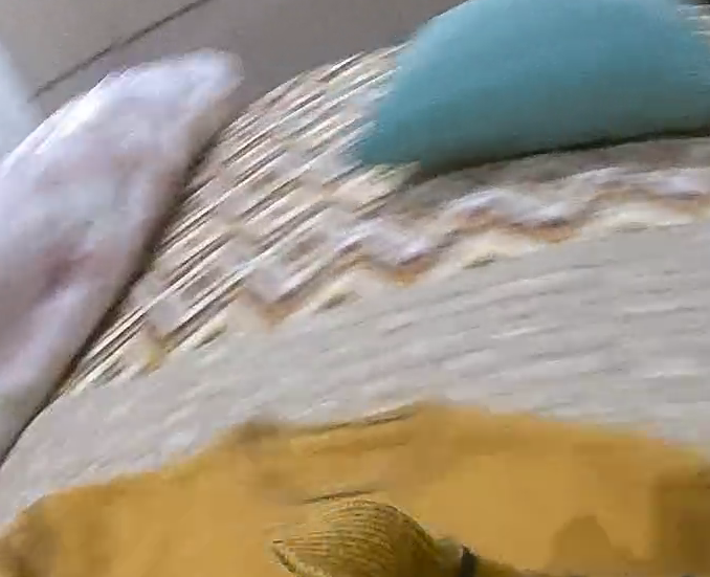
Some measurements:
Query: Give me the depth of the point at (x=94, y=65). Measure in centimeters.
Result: 206.9 cm.
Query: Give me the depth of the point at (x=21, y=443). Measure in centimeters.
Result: 58.8 cm.
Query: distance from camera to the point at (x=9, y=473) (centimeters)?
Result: 55.2 cm.
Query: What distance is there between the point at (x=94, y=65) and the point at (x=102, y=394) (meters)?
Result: 1.860 m.
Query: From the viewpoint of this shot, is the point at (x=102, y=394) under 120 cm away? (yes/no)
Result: Yes.
